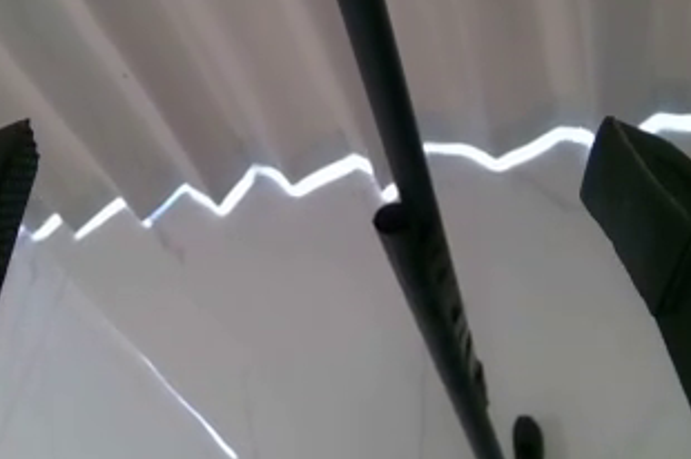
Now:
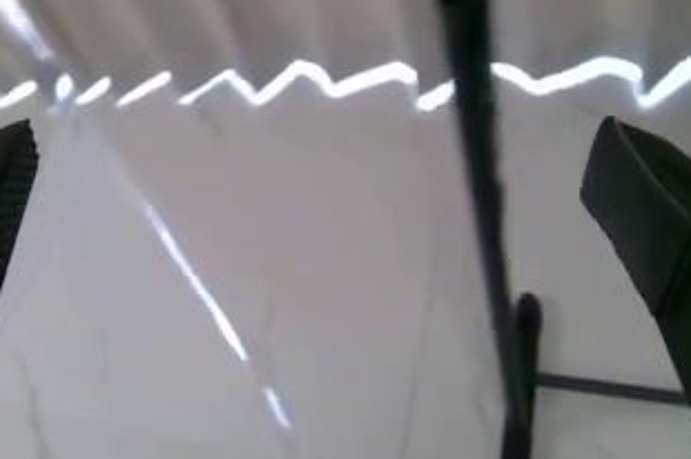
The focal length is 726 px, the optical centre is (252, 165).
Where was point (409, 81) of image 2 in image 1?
[368, 171]
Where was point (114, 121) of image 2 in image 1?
[74, 253]
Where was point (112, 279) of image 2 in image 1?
[90, 432]
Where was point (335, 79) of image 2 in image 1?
[293, 180]
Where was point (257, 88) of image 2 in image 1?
[216, 199]
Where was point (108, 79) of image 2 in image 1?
[58, 215]
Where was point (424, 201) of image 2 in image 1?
[402, 306]
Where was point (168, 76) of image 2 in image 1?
[122, 203]
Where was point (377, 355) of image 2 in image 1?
out of view
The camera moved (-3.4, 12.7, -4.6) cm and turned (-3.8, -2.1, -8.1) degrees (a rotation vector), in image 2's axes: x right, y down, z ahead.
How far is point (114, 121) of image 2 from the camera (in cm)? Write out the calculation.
Match in image 1: (74, 253)
Lens distortion: small
Without the rotation = (74, 253) rotated by (3.8, 2.1, 8.1) degrees = (96, 180)
Disparity in y = 180 - 121 = 59 px
Pixels from centre = 180 - 165 = 15 px
Depth = (focal length × move down - pixels from centre × move ahead) / disparity = (726 × 12.7 - 15 × (-4.6)) / 59 = (9220.2 - (-69)) / 59 = 9289.2 / 59 = 157.4 cm
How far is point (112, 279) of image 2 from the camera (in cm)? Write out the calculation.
Match in image 1: (90, 432)
Lens distortion: small
Without the rotation = (90, 432) rotated by (3.8, 2.1, 8.1) degrees = (89, 354)
Disparity in y = 354 - 279 = 75 px
Pixels from centre = 354 - 165 = 189 px
Depth = (focal length × move down - pixels from centre × move ahead) / disparity = (726 × 12.7 - 189 × (-4.6)) / 75 = (9220.2 - (-869.4)) / 75 = 10089.6 / 75 = 134.5 cm
